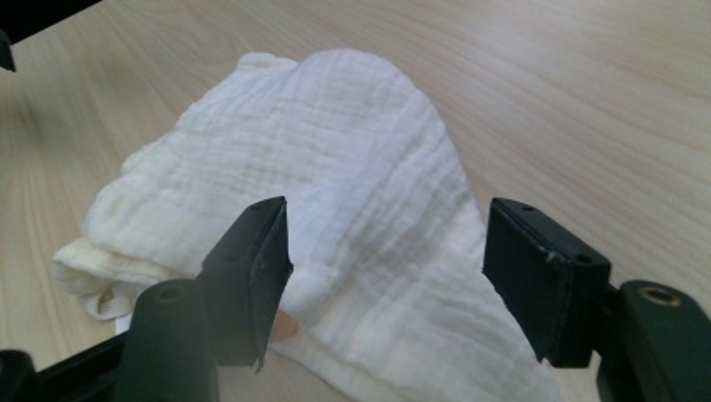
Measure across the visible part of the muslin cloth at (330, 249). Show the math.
Physical span ~ 14.3 cm
Edge pixels: (296, 360), (389, 62)
Span in pixels = sqrt((389 - 296)**2 + (360 - 62)**2) = 312 px
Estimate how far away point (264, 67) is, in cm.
21.8
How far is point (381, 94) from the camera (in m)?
0.173
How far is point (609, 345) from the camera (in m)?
0.066
